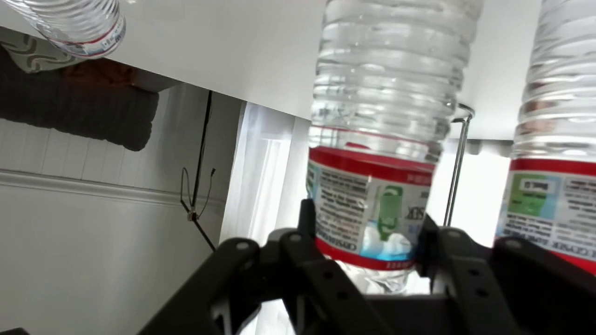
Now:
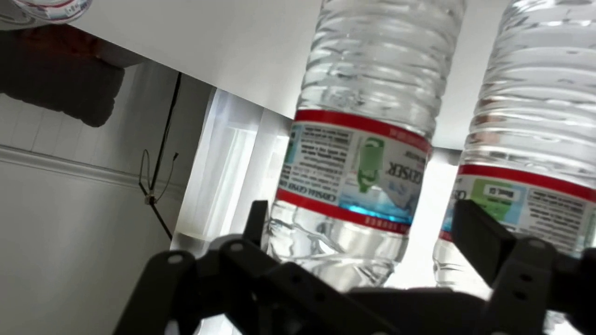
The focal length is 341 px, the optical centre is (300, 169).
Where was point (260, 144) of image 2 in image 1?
[295, 153]
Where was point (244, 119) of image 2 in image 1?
[276, 129]
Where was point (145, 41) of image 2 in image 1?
[174, 64]
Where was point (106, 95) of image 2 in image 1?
[143, 120]
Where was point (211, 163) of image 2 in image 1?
[247, 176]
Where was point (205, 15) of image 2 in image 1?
[229, 30]
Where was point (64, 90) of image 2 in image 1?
[105, 119]
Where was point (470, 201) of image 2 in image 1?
moved
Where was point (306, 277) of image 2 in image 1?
on the gripper
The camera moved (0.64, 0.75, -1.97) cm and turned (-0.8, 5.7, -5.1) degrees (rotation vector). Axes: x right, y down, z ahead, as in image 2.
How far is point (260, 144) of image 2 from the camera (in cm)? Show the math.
Same point in image 1: (295, 153)
Lens distortion: small
With the camera's turn undone = (295, 153) rotated by (0.8, -5.7, 5.1) degrees = (263, 146)
Shift in x = 263 - 260 = 3 px, too small to triangulate
Depth ≈ 124.1 cm
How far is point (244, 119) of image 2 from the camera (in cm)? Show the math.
Same point in image 1: (276, 129)
Lens distortion: small
With the camera's turn undone = (276, 129) rotated by (0.8, -5.7, 5.1) degrees = (245, 120)
Shift in x = 245 - 244 = 1 px, too small to triangulate
Depth ≈ 138.0 cm
